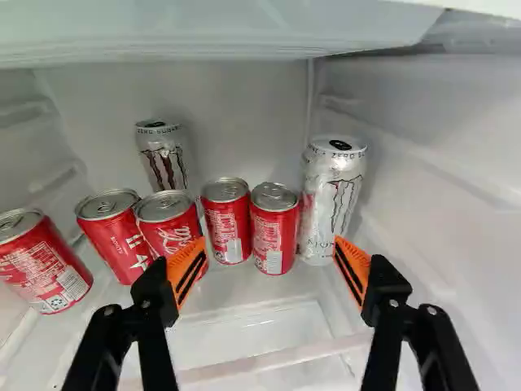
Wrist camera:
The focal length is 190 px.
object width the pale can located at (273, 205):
5 cm
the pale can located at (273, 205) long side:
11 cm
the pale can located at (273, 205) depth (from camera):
20 cm
